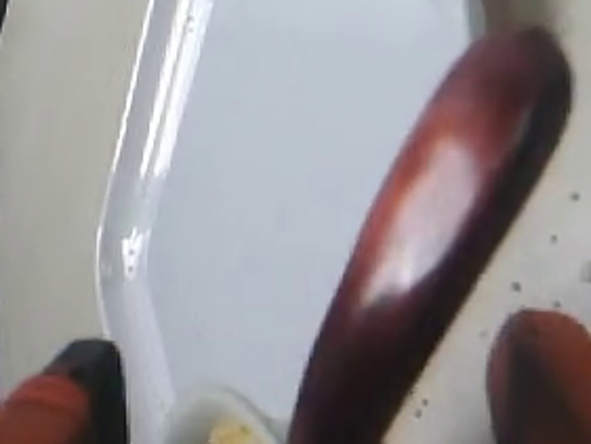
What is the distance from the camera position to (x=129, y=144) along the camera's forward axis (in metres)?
0.41

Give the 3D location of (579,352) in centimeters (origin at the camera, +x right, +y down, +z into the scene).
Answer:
(2.9, 1.3, 10.8)

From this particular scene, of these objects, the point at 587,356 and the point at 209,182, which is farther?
the point at 209,182

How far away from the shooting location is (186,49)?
366 millimetres

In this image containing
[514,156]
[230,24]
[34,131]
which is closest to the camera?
[514,156]

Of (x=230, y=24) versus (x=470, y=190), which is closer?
(x=470, y=190)

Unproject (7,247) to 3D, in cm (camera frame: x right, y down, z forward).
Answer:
(-20.7, 1.7, 75.2)

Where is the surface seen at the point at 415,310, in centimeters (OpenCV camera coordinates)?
(1.1, 0.8, 9.4)

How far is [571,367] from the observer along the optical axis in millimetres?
104

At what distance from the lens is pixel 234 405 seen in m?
0.17

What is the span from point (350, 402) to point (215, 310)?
0.24m

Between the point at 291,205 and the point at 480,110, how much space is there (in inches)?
7.88

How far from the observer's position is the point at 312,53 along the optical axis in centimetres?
26.8

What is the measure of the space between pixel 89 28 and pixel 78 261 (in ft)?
0.39

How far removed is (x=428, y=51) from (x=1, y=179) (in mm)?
623

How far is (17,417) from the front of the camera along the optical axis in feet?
0.33

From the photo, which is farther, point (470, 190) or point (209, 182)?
point (209, 182)

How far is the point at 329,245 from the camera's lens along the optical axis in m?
0.26

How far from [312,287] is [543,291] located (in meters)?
0.10

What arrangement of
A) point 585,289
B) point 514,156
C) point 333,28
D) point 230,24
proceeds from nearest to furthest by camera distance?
point 514,156 → point 585,289 → point 333,28 → point 230,24

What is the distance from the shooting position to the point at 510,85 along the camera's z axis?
0.274ft

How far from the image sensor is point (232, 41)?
32.4cm

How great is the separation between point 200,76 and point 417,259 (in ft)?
0.88
